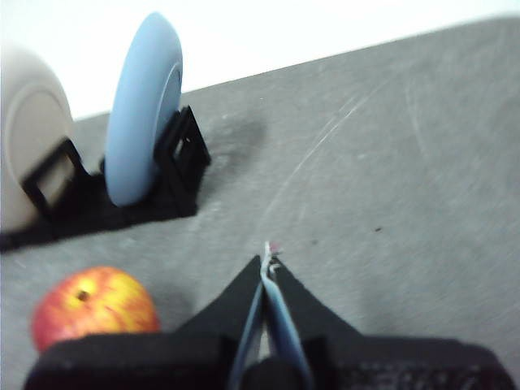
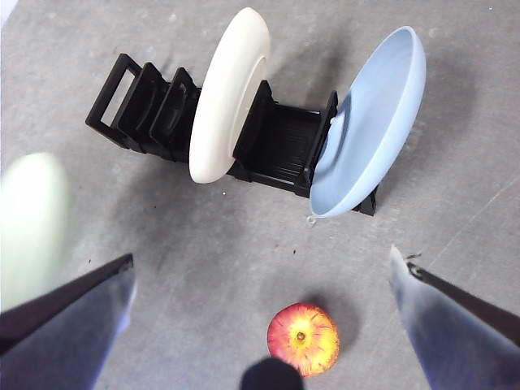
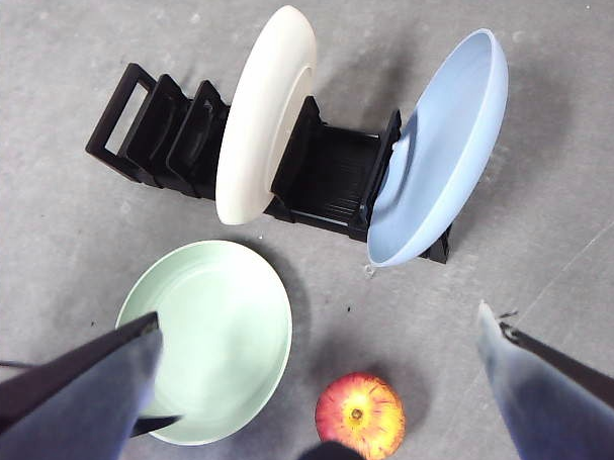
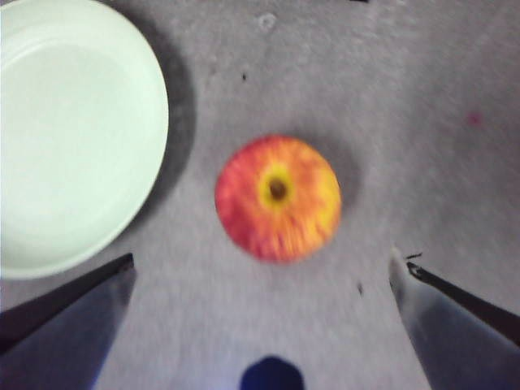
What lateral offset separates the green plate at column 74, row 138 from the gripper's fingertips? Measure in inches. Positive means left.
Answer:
+5.7
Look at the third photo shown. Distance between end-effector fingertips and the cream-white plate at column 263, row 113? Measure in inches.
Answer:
9.2
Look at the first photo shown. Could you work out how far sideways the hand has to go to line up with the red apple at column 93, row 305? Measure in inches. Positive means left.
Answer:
+4.1
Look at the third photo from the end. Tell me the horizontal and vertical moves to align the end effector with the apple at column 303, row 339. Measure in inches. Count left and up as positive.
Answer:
(-1.4, -7.4)
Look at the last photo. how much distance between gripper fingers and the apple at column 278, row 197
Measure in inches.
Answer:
2.5
